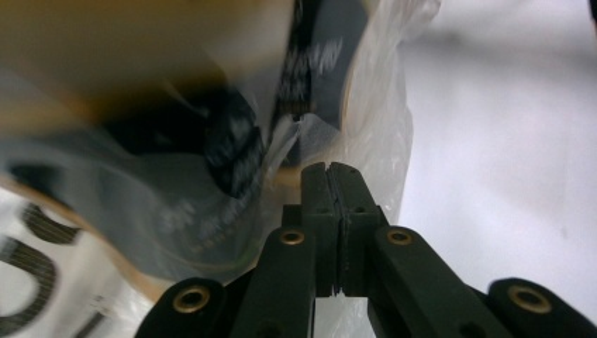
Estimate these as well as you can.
Operator: How far is the surface at x=456, y=72 away from the surface at x=458, y=35?
Robot: ~5.4 centimetres
Operator: Find the difference in distance from the camera, the surface at x=563, y=120 versus the surface at x=549, y=257.
Robot: ~5.8 centimetres
Operator: Please report the distance between the lens and the surface at x=458, y=35.
Robot: ~25.9 centimetres
Operator: Measure the straight-line distance from the surface at x=563, y=120 to the surface at x=549, y=257.
Robot: ~11.2 centimetres
